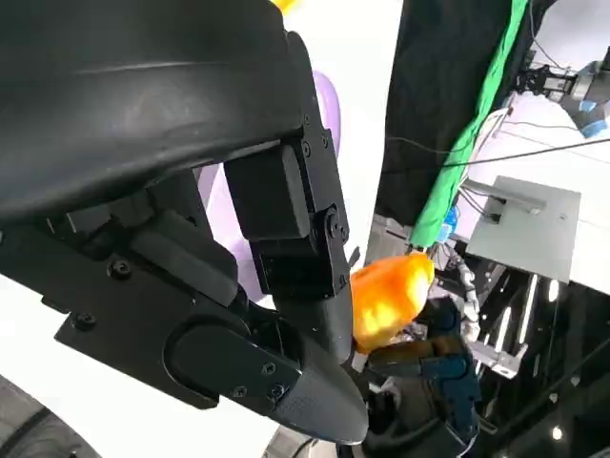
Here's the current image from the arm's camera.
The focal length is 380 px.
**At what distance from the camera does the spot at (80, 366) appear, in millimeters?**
237 millimeters

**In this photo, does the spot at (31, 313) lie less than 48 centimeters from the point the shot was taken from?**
Yes

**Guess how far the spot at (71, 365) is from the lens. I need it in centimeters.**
23.0 centimeters

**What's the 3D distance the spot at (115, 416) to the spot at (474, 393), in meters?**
0.264 meters

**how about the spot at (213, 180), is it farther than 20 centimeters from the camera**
Yes

